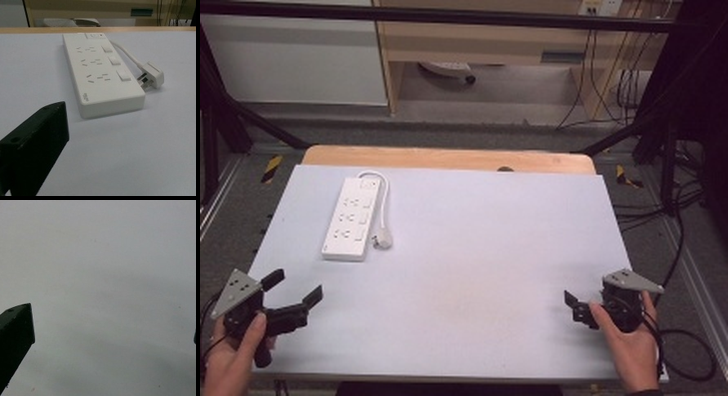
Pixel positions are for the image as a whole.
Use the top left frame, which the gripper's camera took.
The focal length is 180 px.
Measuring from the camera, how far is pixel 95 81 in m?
0.251

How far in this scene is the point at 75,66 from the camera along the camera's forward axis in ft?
0.908

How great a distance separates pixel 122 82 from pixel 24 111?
5.22 inches

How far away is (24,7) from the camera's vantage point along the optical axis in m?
1.308

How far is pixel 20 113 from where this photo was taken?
236 mm

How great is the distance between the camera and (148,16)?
151.6 centimetres

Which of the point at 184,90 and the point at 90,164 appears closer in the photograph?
the point at 90,164

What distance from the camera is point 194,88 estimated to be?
0.946 ft

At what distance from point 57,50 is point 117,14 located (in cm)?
126.8

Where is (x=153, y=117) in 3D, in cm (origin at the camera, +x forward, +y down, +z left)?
(23.4, 2.7, -7.5)

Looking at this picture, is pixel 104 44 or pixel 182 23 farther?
pixel 182 23

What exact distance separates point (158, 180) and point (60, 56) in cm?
27.3

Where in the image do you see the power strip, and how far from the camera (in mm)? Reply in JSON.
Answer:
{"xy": [103, 73], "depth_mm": 264}

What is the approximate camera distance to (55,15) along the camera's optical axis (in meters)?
1.388

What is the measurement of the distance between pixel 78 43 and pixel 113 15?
50.26 inches

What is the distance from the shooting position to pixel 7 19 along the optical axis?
1327 millimetres

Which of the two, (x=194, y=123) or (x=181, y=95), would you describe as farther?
(x=181, y=95)

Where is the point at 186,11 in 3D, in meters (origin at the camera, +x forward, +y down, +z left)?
(1.535, -0.815, -0.822)
